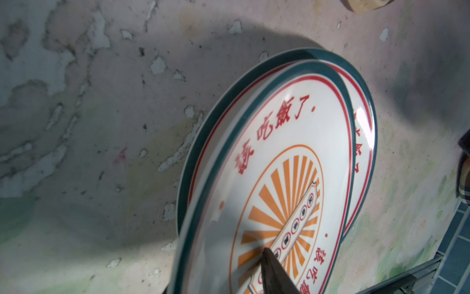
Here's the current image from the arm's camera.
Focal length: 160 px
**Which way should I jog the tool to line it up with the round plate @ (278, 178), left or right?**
right

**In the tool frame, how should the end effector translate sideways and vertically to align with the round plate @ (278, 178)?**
29 mm to the right, then 33 mm up

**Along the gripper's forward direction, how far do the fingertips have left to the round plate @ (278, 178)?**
20 mm

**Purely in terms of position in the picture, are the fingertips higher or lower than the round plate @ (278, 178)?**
lower

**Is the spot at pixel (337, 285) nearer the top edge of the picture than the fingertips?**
no

